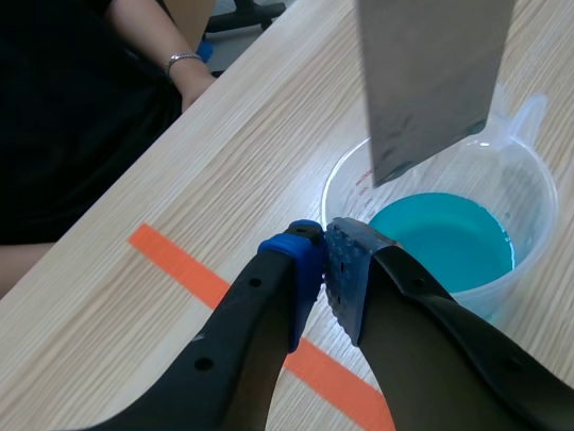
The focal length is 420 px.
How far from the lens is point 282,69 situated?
0.40 m

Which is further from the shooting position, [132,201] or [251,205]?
[132,201]

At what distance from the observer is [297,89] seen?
0.38 meters

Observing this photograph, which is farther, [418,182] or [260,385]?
[418,182]

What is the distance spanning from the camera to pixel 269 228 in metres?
0.30

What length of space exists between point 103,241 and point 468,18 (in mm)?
320

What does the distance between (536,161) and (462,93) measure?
0.237 ft

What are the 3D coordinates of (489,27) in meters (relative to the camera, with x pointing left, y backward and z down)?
(-0.050, -0.103, -0.047)

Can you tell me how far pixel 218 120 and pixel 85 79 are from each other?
0.812 ft

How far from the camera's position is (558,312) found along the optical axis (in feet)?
0.71

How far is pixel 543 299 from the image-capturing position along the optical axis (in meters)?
0.22

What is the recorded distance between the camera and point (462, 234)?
23.4 cm

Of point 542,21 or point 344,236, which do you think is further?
point 542,21

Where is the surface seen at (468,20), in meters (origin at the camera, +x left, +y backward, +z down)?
(-0.043, -0.098, -0.046)

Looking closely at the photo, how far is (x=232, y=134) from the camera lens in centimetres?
36.9

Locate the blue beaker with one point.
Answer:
(448, 239)

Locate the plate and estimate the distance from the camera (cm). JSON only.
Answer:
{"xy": [431, 52], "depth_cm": 10.1}

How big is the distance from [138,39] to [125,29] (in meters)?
0.03

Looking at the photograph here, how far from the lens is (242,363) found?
2.72 inches
